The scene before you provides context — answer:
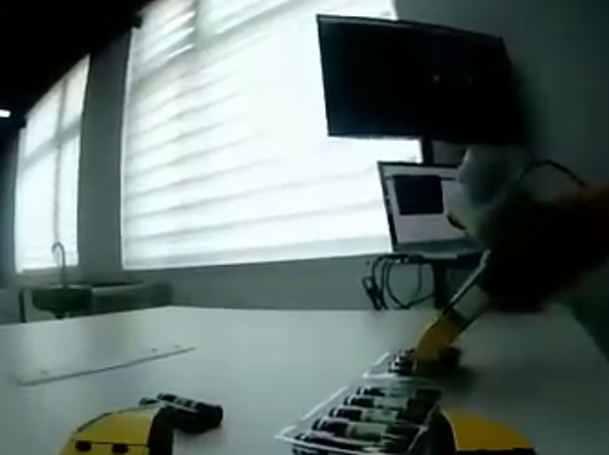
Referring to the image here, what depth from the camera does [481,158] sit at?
0.30 m

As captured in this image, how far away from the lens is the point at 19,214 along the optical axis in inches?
123.87

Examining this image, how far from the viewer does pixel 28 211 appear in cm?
300.1

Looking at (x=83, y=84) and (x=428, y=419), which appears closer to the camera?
(x=428, y=419)

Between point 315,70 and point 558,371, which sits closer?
point 558,371

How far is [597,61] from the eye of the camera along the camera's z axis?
921 mm

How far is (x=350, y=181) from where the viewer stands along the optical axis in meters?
1.41

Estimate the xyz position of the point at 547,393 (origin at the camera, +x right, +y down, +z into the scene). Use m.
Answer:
(0.215, 0.138, 0.266)

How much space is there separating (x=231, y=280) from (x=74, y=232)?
5.189ft

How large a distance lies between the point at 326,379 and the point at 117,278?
2.04 m

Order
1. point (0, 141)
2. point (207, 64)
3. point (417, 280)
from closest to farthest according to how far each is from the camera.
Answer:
point (417, 280)
point (207, 64)
point (0, 141)

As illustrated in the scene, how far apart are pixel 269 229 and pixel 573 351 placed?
4.301 feet

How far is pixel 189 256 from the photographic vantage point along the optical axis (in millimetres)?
1801

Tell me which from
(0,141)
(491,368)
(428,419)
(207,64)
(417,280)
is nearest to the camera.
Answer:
(428,419)

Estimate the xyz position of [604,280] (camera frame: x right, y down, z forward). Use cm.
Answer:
(90.4, 13.1, 90.1)

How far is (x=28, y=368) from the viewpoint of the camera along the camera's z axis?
48.5 cm

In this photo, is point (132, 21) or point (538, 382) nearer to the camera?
point (538, 382)

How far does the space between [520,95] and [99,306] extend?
6.543 ft

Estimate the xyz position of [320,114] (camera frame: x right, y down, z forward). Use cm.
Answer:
(6.6, -44.7, 148.1)

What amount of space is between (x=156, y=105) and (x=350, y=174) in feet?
4.13

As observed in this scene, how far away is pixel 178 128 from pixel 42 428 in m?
1.80

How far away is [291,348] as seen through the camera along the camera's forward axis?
0.60m

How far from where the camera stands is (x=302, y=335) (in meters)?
0.69
